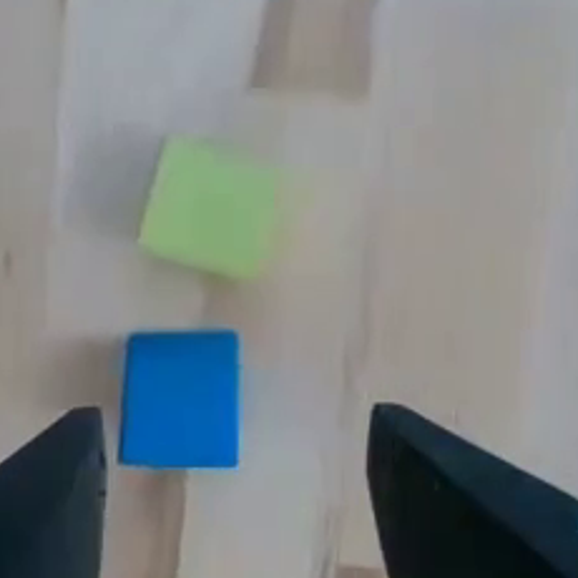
<question>Right or left: which way would the blue block near x=184, y=363 need to move to be horizontally centred in the frame?</question>
<answer>right</answer>
<question>Camera directions only: what left/right, up/down and forward/back move takes the light green block near x=212, y=212 to the blue block near x=184, y=363? [meters]</question>
<answer>left by 0.007, down by 0.039, back by 0.003</answer>
<question>Is the blue block near x=184, y=363 too big across to fit between gripper fingers set to 0.06 meters? Answer yes or no.</question>
<answer>no</answer>
<question>Would the light green block near x=212, y=212 be narrow enough to fit between fingers spread 0.02 meters apart? Answer yes or no.</question>
<answer>no</answer>
